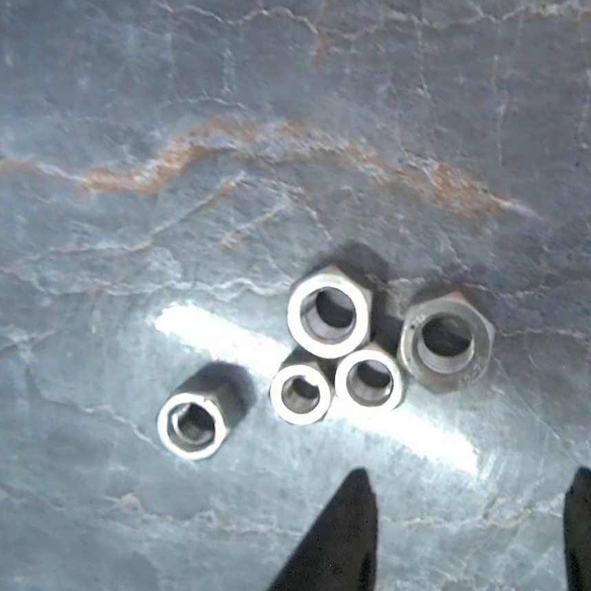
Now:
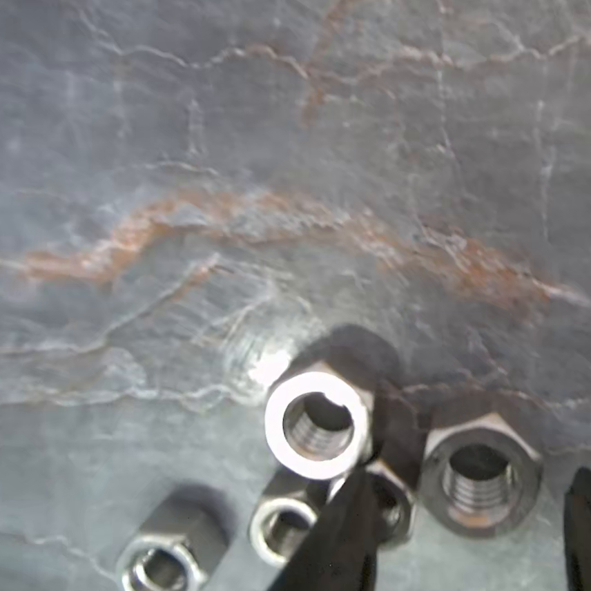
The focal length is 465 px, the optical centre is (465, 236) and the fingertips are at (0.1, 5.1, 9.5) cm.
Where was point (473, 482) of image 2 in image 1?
[445, 357]
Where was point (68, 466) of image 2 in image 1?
[116, 346]
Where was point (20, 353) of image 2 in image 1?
[80, 251]
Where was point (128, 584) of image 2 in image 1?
[164, 433]
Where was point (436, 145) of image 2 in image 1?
[416, 88]
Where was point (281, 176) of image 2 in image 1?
[295, 110]
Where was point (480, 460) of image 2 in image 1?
[449, 342]
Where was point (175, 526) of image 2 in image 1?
[205, 388]
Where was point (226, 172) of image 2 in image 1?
[252, 107]
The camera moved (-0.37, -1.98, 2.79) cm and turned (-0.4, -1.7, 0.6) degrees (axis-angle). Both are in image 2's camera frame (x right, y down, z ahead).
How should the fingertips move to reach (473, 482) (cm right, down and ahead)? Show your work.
Match in image 1: (445, 357)
Lens distortion: small
With the camera's turn undone = (445, 357) rotated by (0.4, 1.7, -0.6) degrees = (460, 354)
Disparity in y = 354 - 482 = -128 px
Pixels from centre = 354 - 236 = 118 px
Depth = (focal length · move down - pixels from centre · move ahead) / disparity = (465 · (-1.98) - 118 · 2.79) / (-128) = (-920.7 - 329.22) / (-128) = -1249.92 / (-128) = 9.8 cm
Right of the camera ≈ 0.2 cm
Down from the camera ≈ 4.8 cm
From the fingertips = (right, down, depth) - fingertips = (0.2, 4.8, 9.8) - (0.1, 5.1, 9.5) = (0.1, -0.3, 0.3) cm
Would closing now pinch that exact spot? yes
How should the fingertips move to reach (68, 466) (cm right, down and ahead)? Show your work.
Match in image 1: (116, 346)
Lens distortion: small
With the camera's turn undone = (116, 346) rotated by (0.4, 1.7, -0.6) degrees = (139, 344)
Disparity in y = 344 - 466 = -122 px
Pixels from centre = 344 - 236 = 108 px
Depth = (focal length · move down - pixels from centre · move ahead) / disparity = (465 · (-1.98) - 108 · 2.79) / (-122) = (-920.7 - 301.32) / (-122) = -1222.02 / (-122) = 10.0 cm
Right of the camera ≈ -8.6 cm
Down from the camera ≈ 4.6 cm
From the fingertips = (right, down, depth) - fingertips = (-8.6, 4.6, 10.0) - (0.1, 5.1, 9.5) = (-8.7, -0.5, 0.5) cm
Would closing now pinch that exact spot? no
